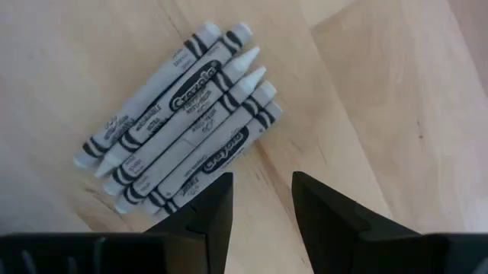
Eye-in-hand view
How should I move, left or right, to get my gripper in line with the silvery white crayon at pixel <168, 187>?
left
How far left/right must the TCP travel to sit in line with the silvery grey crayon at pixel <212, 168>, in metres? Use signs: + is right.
-0.025
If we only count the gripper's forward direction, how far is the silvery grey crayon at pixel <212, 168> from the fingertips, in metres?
0.006
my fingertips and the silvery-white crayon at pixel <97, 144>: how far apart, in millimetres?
74
